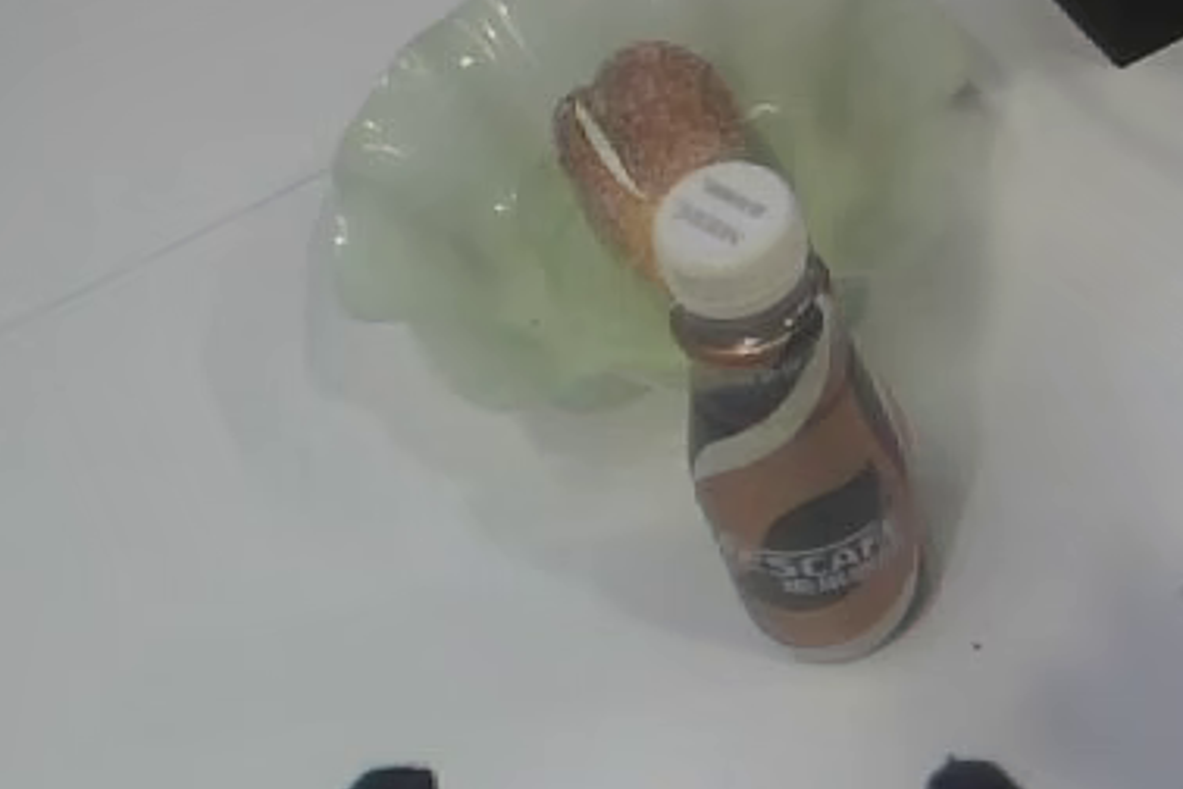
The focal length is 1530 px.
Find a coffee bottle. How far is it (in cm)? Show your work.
Pixel: (793, 433)
Edges: (690, 429), (884, 393)
Apparent span = sqrt((884 - 690)^2 + (429 - 393)^2) = 197 px
Real span: about 4.9 cm
Depth = focal length * real span / apparent span = 1530 * 4.9 / 197 = 38.1 cm
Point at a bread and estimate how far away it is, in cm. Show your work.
Pixel: (655, 114)
Edges: (588, 220), (700, 61)
Apparent span = sqrt((700 - 588)^2 + (220 - 61)^2) = 194 px
Real span: about 6.4 cm
Depth = focal length * real span / apparent span = 1530 * 6.4 / 194 = 50.5 cm
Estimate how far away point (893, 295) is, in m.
0.51
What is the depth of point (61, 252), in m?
0.64
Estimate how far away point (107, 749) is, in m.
0.50
